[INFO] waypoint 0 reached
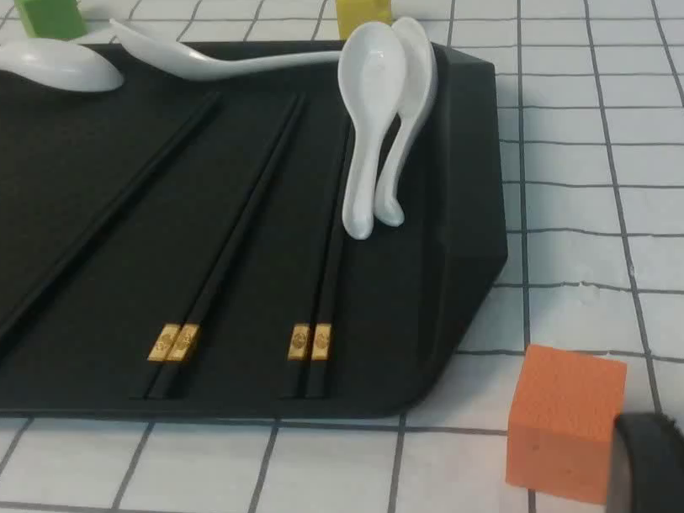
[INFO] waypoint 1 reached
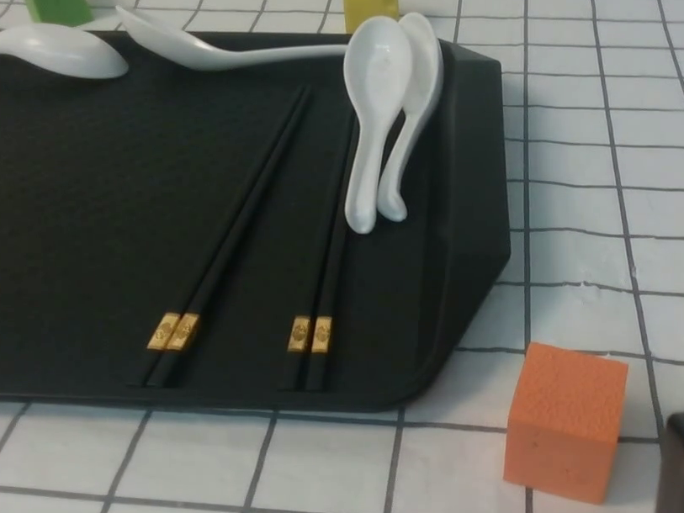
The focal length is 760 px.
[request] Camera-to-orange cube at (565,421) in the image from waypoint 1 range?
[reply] 22.6 centimeters.
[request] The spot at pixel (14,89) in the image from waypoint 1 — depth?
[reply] 46.9 centimeters.
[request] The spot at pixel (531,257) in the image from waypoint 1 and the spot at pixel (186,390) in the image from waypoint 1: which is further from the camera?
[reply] The spot at pixel (531,257) in the image from waypoint 1.
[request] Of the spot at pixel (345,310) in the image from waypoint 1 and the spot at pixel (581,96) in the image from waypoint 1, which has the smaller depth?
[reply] The spot at pixel (345,310) in the image from waypoint 1.
